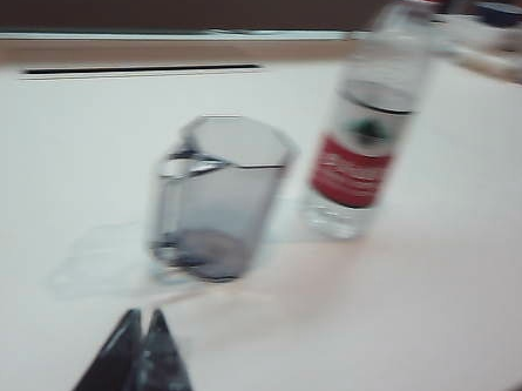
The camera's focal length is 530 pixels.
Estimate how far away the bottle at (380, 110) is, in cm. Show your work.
Physical size ≈ 5.8 cm
Edges: (338, 94), (407, 121)
Size in the image = √((407 − 338)² + (121 − 94)²) = 74 px
Distance = focal length × physical size ÷ size in the image = 530 × 5.8 ÷ 74 = 41.5 cm
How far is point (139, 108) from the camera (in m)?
0.659
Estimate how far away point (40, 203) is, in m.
0.454
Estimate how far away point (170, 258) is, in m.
0.395
